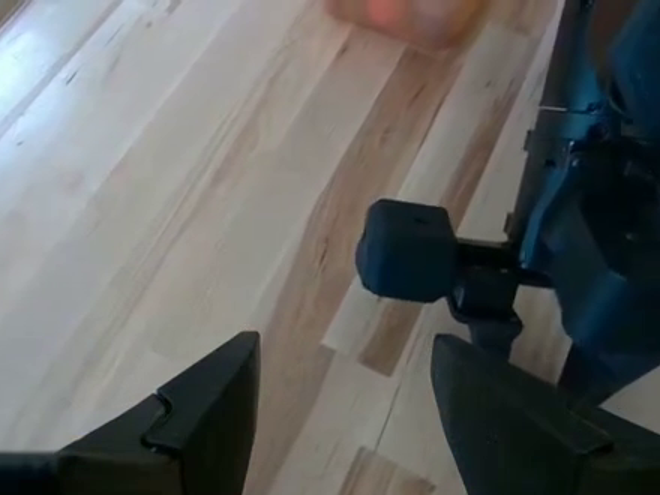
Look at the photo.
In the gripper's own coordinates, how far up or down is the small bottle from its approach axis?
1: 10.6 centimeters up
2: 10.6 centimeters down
1

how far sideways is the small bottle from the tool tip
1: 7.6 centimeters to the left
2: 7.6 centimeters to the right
2

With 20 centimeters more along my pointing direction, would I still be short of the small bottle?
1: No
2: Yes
2

